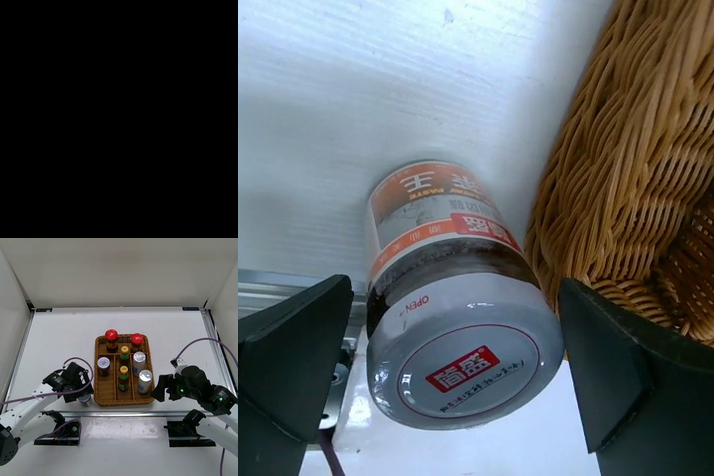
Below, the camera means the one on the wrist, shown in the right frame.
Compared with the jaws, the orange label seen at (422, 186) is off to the left.
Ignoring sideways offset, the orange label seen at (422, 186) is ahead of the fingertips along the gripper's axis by 31 millimetres.
